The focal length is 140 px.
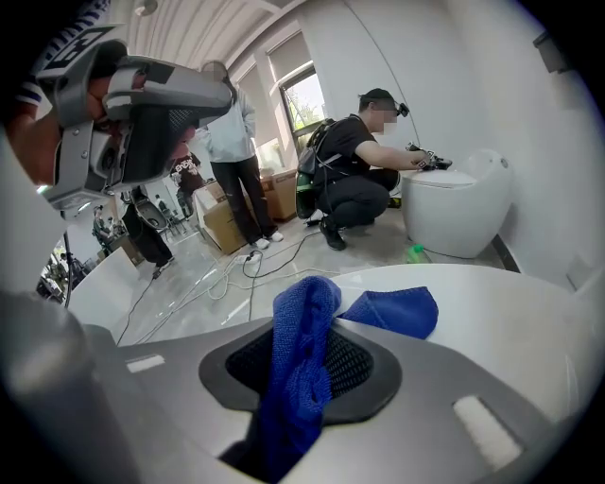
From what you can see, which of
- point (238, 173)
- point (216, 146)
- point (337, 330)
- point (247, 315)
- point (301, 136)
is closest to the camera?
point (337, 330)

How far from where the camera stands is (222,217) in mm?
1166

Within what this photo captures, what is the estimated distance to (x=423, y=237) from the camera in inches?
28.91

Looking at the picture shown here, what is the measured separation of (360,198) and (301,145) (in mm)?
2016

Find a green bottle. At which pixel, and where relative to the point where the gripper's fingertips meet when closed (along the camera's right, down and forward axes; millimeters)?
[416, 252], offset (485, -15, 401)

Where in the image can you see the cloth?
(398,309)

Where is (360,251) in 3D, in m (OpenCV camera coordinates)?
(0.390, 0.055, 0.920)

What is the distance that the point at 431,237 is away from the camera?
0.68 metres

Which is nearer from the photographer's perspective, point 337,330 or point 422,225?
point 337,330

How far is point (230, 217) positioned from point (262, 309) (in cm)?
90.8

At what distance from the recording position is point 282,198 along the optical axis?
1543 millimetres

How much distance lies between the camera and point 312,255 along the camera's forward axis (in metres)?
1.01

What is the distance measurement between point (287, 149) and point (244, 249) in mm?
1659

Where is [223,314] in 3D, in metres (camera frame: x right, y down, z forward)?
(-0.455, 0.407, 0.717)

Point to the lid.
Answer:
[501, 331]

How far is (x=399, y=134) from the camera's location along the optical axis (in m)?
1.02

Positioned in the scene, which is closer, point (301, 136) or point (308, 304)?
point (308, 304)

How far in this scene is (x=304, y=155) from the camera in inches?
36.34

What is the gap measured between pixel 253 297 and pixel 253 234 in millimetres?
609

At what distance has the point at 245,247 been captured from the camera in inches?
53.86
